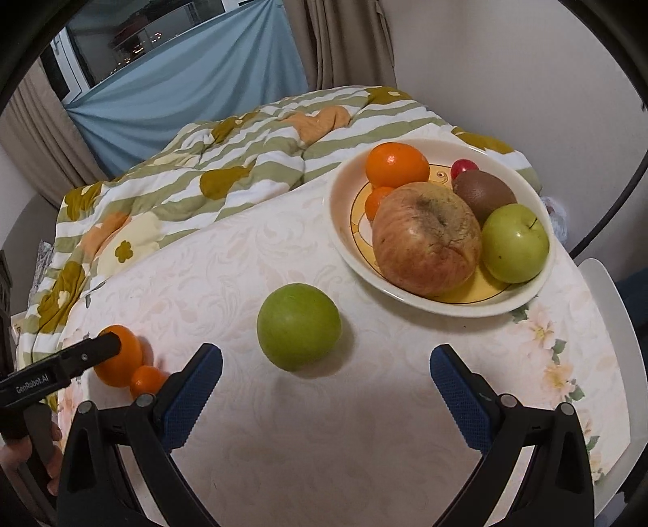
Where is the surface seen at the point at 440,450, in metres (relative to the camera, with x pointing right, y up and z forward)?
(0.072, -0.108, 0.114)

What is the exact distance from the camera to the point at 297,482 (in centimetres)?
11.9

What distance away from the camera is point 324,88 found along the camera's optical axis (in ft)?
3.349

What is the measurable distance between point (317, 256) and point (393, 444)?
0.154 metres

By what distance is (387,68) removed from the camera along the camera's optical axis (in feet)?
2.933

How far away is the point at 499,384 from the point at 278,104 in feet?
3.836

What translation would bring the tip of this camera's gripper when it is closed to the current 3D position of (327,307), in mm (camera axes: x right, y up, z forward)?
(0, 20, 9)

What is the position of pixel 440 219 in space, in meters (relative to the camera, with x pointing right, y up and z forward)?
(0.062, 0.031, 0.122)

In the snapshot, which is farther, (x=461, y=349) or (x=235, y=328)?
(x=235, y=328)

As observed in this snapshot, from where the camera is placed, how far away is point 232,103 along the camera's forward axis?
1.061 metres

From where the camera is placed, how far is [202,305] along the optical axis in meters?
0.203

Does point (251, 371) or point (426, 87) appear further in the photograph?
point (426, 87)

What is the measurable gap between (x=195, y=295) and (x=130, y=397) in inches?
5.03

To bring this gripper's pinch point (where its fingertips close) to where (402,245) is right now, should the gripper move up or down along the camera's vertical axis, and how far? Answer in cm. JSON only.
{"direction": "up", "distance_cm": 5.3}

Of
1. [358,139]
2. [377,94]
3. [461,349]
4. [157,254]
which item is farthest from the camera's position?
[377,94]

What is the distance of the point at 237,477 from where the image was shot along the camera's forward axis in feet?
0.405

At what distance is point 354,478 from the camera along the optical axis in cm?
11.5

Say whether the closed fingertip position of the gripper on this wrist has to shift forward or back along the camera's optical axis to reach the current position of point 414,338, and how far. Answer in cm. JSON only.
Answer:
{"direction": "forward", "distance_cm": 2.8}

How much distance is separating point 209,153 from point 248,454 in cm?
97.8

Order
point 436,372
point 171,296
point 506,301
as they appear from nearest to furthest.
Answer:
1. point 436,372
2. point 506,301
3. point 171,296

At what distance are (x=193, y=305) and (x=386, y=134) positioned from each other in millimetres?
665

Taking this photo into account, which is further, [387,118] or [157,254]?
[387,118]

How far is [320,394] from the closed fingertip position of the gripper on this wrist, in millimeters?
45

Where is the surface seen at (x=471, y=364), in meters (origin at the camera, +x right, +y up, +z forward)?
(0.098, -0.059, 0.139)

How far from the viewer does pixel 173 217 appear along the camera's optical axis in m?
0.579

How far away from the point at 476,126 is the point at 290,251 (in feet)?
2.932

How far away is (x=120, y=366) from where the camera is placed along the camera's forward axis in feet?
0.484
